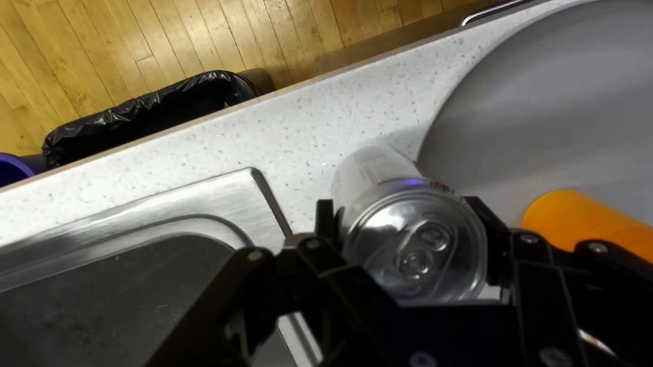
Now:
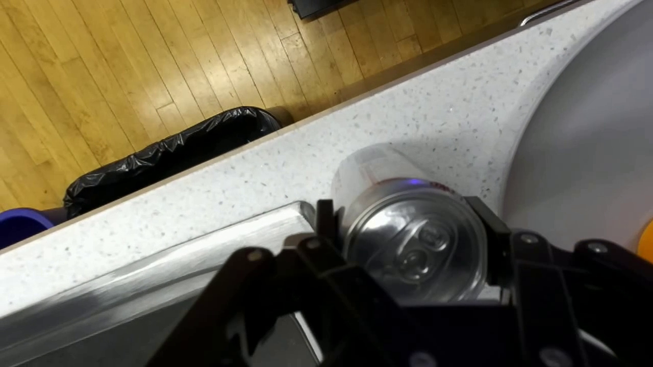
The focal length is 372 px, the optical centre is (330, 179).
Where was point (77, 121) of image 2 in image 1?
[53, 67]
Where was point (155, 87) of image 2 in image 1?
[134, 39]
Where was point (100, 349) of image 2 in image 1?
[79, 280]
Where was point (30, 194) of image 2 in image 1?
[7, 138]
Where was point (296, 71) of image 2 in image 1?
[278, 34]
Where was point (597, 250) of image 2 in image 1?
on the gripper
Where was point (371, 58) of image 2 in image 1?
[352, 27]
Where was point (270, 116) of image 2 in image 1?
[244, 82]
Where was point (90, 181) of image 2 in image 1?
[68, 132]
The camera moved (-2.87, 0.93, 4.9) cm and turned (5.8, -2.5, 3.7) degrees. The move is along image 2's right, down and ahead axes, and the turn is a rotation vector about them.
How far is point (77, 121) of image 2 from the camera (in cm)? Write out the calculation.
Match in image 1: (53, 67)
Lens distortion: small
With the camera's turn undone = (53, 67) rotated by (-5.8, 2.5, -3.7) degrees = (78, 126)
Disparity in y = 126 - 121 = 5 px, too small to triangulate
Depth by eye ≈ 109.5 cm
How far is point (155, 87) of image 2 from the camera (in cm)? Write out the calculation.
Match in image 1: (134, 39)
Lens distortion: small
With the camera's turn undone = (134, 39) rotated by (-5.8, 2.5, -3.7) degrees = (153, 95)
Disparity in y = 95 - 87 = 8 px, too small to triangulate
Depth by eye ≈ 107.0 cm
